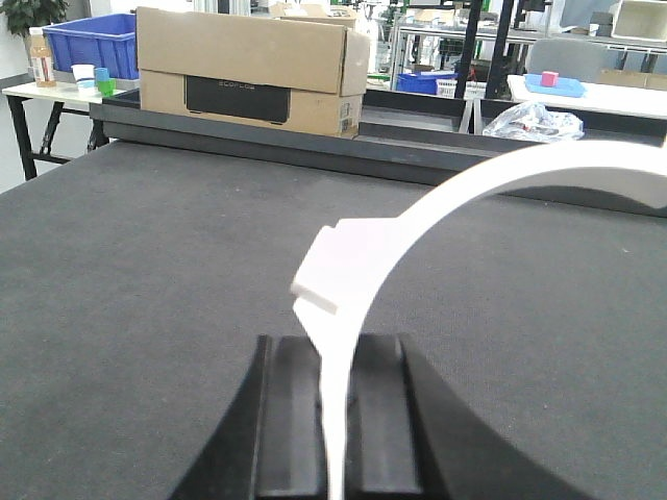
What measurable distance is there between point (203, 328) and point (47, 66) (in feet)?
5.234

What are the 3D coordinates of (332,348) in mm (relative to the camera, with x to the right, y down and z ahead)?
(0, 23, 102)

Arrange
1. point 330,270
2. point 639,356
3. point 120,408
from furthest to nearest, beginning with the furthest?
point 639,356, point 120,408, point 330,270

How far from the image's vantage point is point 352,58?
108.9 cm

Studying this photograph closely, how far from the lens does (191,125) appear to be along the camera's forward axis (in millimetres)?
1150

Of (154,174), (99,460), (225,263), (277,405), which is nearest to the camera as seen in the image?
(277,405)

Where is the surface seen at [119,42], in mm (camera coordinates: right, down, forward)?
(-722, -651, 1773)

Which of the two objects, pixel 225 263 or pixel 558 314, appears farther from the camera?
pixel 225 263

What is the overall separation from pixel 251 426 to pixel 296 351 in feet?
0.068

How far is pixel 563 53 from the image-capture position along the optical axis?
3.053m

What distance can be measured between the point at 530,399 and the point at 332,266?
0.496 m

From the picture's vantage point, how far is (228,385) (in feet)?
1.755

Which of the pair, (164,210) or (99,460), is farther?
(164,210)

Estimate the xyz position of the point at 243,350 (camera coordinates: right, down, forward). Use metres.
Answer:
(-0.100, 0.132, 0.586)

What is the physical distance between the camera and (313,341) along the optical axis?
0.105 metres

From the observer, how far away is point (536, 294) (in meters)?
0.726

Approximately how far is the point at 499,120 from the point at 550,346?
1.254m

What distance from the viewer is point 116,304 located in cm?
64.9

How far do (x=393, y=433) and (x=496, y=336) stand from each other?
0.590 metres

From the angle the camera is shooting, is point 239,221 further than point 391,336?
Yes

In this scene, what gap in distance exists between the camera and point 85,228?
829mm

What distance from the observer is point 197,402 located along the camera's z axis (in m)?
0.514

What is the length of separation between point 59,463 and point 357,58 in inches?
36.60
